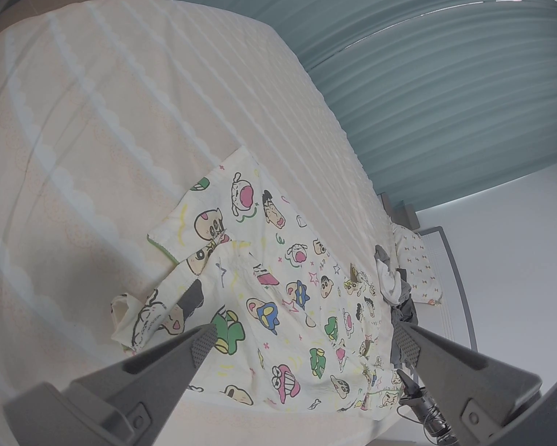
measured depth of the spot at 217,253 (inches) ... 8
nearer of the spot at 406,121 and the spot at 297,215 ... spot at 297,215
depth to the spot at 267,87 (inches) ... 17
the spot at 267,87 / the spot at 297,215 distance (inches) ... 14
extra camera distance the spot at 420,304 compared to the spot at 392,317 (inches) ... 17
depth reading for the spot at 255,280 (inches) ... 9
